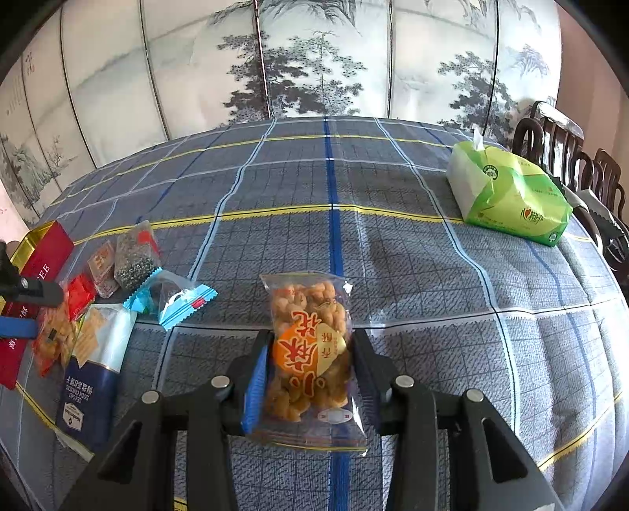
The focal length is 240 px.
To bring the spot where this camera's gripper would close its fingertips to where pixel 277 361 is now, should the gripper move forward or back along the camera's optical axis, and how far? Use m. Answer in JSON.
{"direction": "back", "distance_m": 0.031}

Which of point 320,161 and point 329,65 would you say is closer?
point 320,161

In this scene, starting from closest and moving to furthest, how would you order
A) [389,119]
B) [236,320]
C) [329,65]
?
[236,320], [389,119], [329,65]

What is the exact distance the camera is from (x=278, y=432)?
0.303ft

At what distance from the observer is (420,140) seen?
0.335 m

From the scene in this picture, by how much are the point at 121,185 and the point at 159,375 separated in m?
0.388

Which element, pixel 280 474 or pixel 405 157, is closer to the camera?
pixel 280 474

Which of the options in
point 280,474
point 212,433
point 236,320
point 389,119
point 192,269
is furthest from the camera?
point 389,119

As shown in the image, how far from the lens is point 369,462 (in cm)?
8.3

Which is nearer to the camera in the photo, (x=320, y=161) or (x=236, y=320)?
(x=236, y=320)

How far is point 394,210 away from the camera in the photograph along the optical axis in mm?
202

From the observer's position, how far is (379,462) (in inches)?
3.24

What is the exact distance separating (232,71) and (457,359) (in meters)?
1.029

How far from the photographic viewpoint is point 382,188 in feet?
0.741

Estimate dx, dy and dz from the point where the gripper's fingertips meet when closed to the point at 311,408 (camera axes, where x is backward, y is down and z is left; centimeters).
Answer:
(3.7, 2.3, 0.1)

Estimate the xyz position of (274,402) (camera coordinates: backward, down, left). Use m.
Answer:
(-0.094, 0.057, 0.016)

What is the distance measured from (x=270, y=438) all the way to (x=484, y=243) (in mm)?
214

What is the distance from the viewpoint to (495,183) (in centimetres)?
15.6

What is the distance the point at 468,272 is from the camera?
0.145 m

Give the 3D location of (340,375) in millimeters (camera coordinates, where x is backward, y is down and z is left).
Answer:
(-95, 44, -13)

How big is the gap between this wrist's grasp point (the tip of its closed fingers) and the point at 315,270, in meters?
0.049

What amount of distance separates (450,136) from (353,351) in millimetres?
494

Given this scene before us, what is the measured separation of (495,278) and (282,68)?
936 millimetres

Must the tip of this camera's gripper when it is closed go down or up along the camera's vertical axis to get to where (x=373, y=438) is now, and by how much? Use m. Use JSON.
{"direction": "down", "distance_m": 0.041}

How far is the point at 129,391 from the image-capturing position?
106 millimetres

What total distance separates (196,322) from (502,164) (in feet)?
0.927

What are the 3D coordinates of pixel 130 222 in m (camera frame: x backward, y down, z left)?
(-0.225, -0.059, 0.214)
